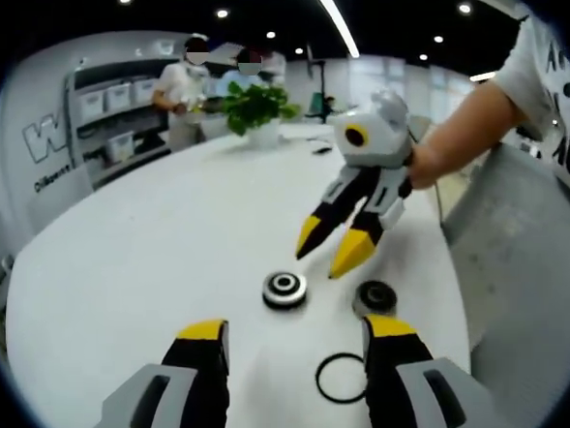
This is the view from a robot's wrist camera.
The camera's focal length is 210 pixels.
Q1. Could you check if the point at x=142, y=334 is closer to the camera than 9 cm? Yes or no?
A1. No

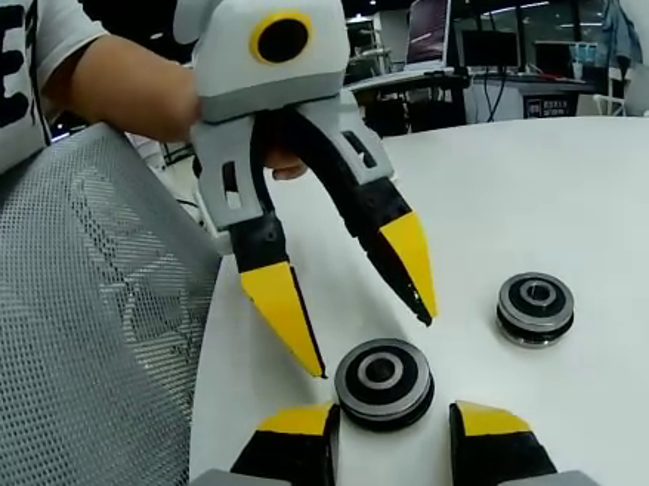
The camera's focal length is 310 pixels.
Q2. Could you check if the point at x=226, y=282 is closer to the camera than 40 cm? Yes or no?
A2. Yes

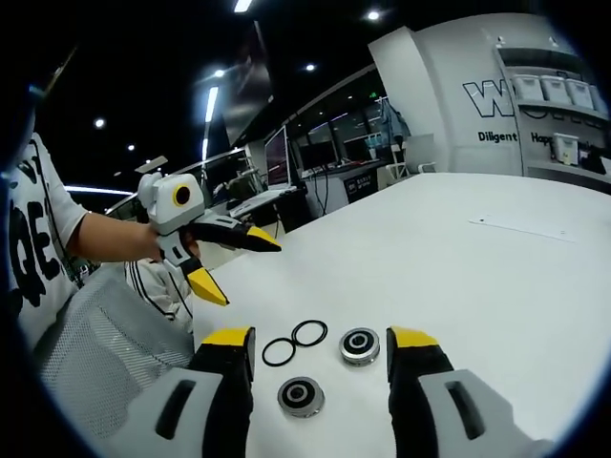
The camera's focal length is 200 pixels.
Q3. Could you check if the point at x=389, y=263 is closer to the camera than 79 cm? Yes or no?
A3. Yes

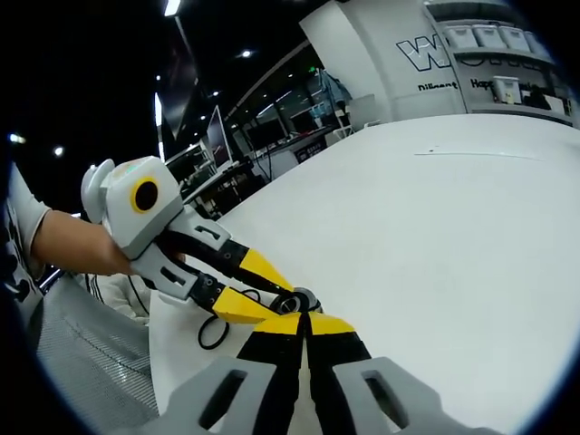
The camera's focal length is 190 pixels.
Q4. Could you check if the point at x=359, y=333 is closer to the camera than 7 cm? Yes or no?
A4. No

